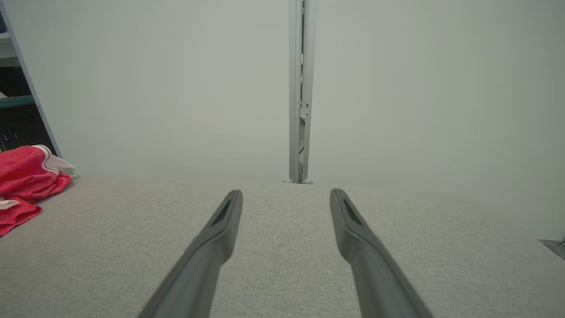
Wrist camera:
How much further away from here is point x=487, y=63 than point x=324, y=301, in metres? 0.318 m
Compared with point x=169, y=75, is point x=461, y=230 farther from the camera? nope
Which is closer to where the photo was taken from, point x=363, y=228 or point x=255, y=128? point x=363, y=228
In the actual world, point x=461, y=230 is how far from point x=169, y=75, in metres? 0.808 m
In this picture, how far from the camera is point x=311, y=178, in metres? 0.748 m
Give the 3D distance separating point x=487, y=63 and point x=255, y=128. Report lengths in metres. 0.653 m
